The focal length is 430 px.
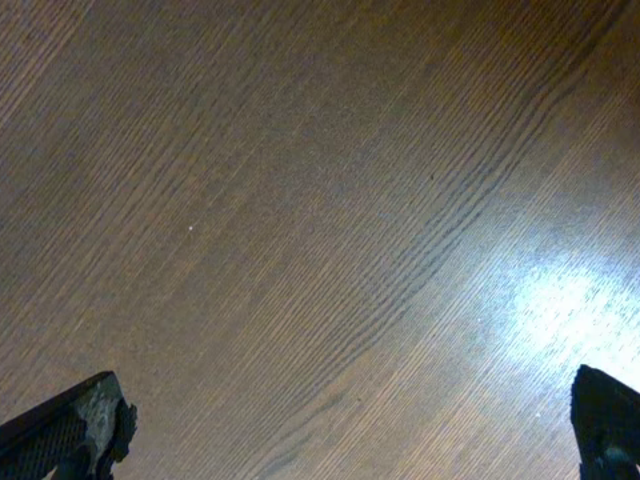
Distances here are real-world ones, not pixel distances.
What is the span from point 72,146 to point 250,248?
12.5 cm

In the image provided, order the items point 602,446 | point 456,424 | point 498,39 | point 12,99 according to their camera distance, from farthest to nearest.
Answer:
point 456,424 > point 498,39 > point 12,99 > point 602,446

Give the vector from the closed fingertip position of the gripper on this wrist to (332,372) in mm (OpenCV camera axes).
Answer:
(7, 56, 201)

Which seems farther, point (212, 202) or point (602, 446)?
point (212, 202)

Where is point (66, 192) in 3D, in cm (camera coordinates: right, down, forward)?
(-15.7, -2.9, 27.0)

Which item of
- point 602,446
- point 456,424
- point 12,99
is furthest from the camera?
point 456,424

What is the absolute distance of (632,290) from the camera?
310 mm

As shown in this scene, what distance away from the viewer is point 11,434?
6.7cm

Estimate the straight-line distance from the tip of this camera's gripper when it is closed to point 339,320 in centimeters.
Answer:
19.9

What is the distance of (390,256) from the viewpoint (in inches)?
11.49

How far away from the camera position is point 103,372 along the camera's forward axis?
281mm

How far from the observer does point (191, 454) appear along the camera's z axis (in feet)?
0.958

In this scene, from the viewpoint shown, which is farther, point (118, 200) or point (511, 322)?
point (511, 322)

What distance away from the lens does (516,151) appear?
0.962ft

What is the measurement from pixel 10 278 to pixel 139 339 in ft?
0.285

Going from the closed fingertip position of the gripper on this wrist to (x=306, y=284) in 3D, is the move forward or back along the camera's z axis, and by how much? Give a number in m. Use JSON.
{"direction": "forward", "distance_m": 0.194}

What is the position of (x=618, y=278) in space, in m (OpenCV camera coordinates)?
(0.218, 0.028, 0.308)

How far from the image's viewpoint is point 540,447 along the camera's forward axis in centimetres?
31.5

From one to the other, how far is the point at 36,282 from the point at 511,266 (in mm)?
313

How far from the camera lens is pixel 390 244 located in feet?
0.955

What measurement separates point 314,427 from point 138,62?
0.264 meters

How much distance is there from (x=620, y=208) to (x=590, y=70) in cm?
10.0

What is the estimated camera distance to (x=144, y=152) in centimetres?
27.2

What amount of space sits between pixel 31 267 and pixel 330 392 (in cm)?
20.8

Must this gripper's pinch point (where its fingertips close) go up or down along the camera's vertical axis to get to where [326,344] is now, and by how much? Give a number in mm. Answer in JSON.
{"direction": "down", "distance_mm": 36}

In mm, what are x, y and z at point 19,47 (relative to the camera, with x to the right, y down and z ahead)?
(-180, -116, 261)
